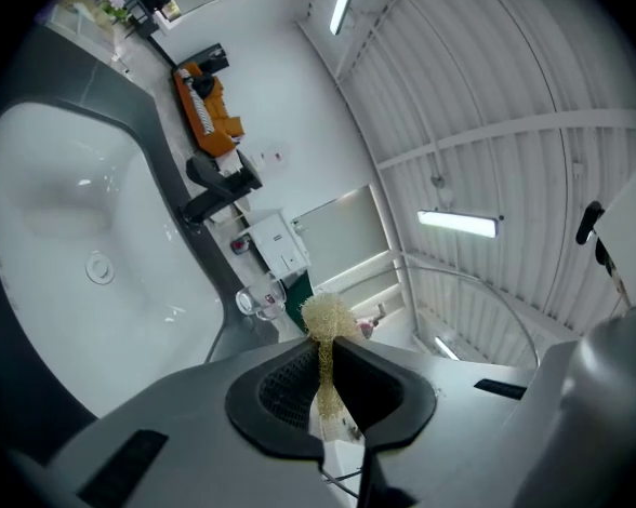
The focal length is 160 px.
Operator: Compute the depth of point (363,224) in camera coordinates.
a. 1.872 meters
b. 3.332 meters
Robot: b.
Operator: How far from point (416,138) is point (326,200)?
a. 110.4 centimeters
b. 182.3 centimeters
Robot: b.
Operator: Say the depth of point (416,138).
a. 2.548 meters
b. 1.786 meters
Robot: b.
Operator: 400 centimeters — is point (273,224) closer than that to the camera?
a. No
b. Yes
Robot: b.
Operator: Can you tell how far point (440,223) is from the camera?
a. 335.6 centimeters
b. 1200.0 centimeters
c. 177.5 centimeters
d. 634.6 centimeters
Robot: c.
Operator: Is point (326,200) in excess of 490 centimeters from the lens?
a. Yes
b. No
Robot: b.
